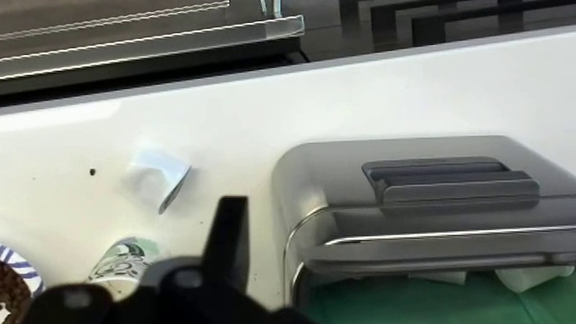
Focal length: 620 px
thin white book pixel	No thin white book in this image
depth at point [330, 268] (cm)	35.7
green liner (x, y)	[453, 317]
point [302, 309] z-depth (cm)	36.7
